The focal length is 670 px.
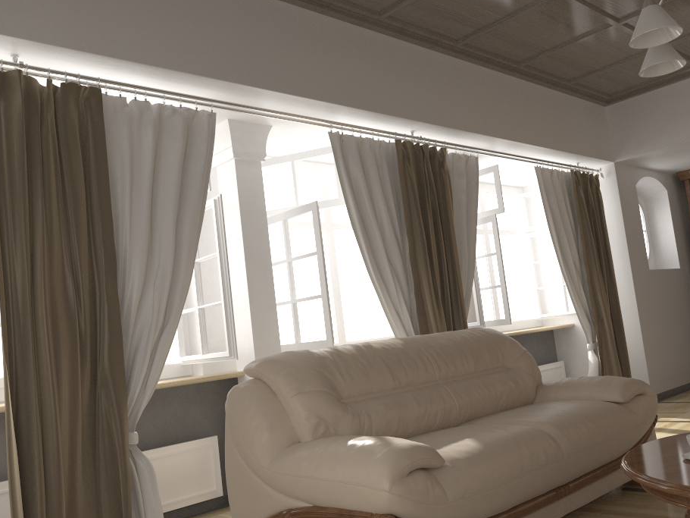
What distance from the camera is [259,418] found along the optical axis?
2702 mm

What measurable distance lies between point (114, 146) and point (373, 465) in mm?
1951

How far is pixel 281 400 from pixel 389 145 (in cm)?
232

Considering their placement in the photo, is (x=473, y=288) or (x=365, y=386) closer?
(x=365, y=386)

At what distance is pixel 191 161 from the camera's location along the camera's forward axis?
3.48 meters

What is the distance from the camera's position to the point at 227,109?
3648 mm

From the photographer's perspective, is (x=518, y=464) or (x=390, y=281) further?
(x=390, y=281)

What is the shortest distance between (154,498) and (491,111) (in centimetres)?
368

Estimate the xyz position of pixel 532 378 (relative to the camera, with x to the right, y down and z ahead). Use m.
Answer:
(1.03, 0.65, 3.69)

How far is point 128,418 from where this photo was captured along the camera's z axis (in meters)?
3.05

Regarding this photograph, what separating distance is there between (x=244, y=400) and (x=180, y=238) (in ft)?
3.21

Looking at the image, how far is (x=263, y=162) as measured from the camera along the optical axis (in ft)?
15.4

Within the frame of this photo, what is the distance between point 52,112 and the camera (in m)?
2.91

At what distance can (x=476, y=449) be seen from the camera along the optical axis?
2.54 meters

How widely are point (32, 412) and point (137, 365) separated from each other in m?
0.52

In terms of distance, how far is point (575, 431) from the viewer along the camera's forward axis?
2941 millimetres

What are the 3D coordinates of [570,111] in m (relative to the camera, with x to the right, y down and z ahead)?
(2.02, -1.32, 6.08)

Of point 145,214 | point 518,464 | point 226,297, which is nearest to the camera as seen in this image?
point 518,464

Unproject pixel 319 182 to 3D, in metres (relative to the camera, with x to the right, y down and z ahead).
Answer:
(-0.20, -0.59, 5.21)

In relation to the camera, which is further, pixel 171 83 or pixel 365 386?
pixel 171 83

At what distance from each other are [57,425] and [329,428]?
3.58 ft

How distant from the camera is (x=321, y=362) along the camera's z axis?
2.92 metres

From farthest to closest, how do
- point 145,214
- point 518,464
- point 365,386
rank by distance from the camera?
1. point 145,214
2. point 365,386
3. point 518,464
